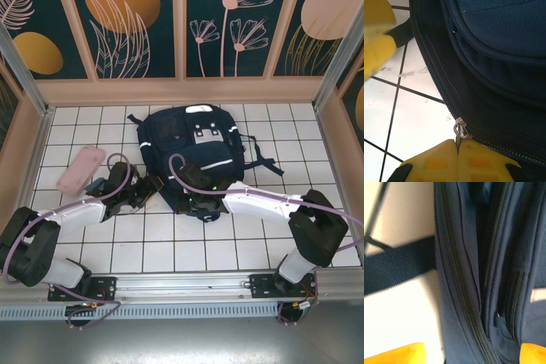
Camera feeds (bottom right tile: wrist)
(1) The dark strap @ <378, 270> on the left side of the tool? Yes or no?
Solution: yes
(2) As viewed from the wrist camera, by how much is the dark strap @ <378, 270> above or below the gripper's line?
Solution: up: 32 mm
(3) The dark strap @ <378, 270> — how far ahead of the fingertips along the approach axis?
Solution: 36 mm
